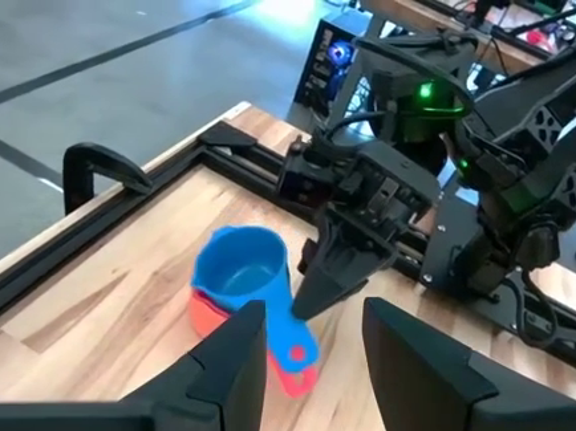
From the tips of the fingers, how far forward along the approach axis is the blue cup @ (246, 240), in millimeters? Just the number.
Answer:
257
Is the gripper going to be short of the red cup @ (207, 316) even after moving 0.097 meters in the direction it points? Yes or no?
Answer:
Yes
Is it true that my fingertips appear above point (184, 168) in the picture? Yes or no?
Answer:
No
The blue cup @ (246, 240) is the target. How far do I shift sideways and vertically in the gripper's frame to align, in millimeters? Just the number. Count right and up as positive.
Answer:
-36, -70
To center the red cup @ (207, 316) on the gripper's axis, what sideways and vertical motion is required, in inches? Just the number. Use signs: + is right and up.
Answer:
-3, -5
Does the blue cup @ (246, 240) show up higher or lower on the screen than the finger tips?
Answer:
Higher
